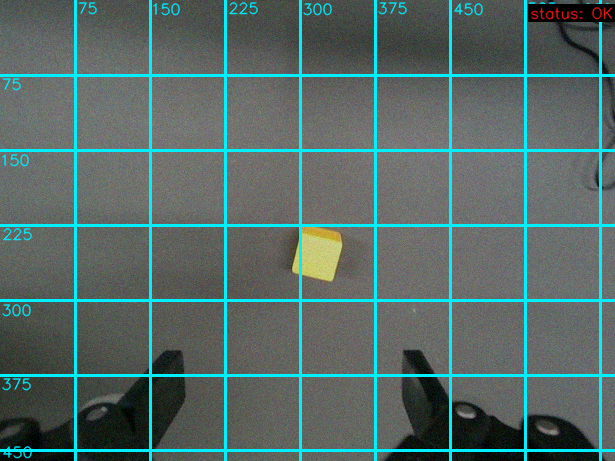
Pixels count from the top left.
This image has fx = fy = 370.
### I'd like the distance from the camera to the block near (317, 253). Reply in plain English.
Measured from the camera, the block near (317, 253) is 43.8 centimeters away.

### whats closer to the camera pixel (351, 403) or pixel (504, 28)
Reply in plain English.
Of pixel (504, 28) and pixel (351, 403), the one nearer the lens is pixel (504, 28).

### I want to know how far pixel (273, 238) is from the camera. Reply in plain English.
The camera's distance to pixel (273, 238) comes out to 48.9 centimeters.

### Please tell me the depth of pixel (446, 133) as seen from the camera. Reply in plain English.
Along the camera's viewing axis, pixel (446, 133) is 45.3 centimeters out.

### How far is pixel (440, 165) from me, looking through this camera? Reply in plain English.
By my estimate, pixel (440, 165) is 46.3 centimeters from the camera.

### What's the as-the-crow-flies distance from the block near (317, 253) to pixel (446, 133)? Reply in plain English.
Measured in 3D, the distance from the block near (317, 253) to pixel (446, 133) is 21.5 centimeters.

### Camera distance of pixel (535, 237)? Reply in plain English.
Relative to the camera, pixel (535, 237) sits at a depth of 48.3 centimeters.

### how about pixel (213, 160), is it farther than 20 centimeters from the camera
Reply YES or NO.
YES

